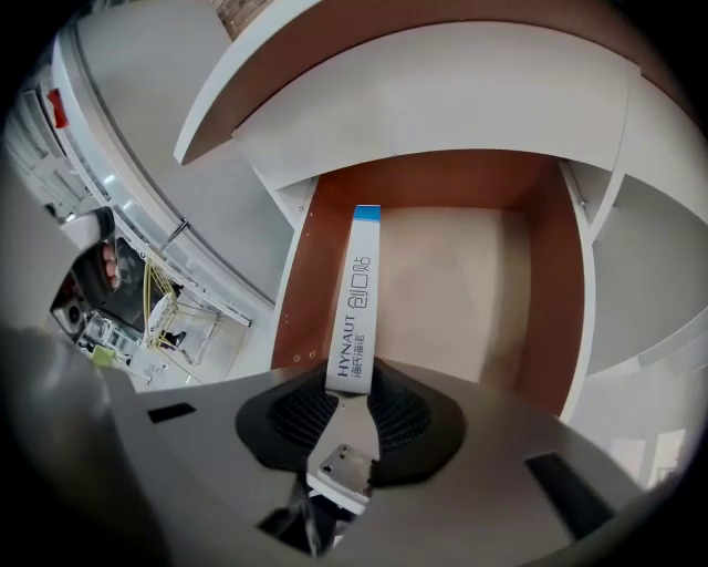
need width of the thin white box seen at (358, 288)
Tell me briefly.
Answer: Best guess: 2.3 cm.
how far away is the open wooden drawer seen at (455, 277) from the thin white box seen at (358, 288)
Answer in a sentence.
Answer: It's about 15.3 cm.
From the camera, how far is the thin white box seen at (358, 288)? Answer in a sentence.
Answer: The depth is 10.3 cm.
